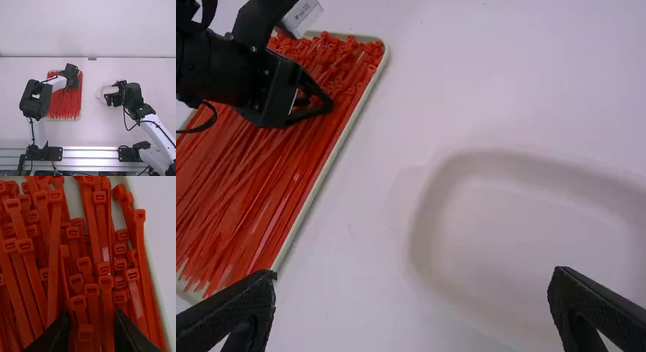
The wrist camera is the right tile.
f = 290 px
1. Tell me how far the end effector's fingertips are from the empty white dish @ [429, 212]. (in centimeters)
roughly 16.5 centimeters
